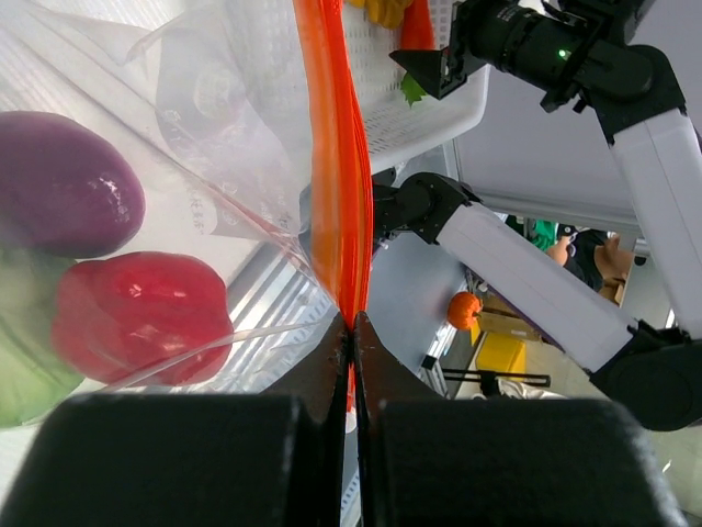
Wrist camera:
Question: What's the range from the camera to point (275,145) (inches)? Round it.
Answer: 16 inches

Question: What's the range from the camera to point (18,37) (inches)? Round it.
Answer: 9 inches

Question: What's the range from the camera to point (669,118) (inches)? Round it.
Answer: 13 inches

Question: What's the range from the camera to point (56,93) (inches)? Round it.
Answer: 10 inches

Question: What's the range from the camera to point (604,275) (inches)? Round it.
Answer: 64 inches

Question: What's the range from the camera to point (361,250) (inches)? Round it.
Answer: 6 inches

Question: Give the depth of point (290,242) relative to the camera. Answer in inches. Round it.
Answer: 18 inches

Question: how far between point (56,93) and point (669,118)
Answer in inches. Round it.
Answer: 17 inches

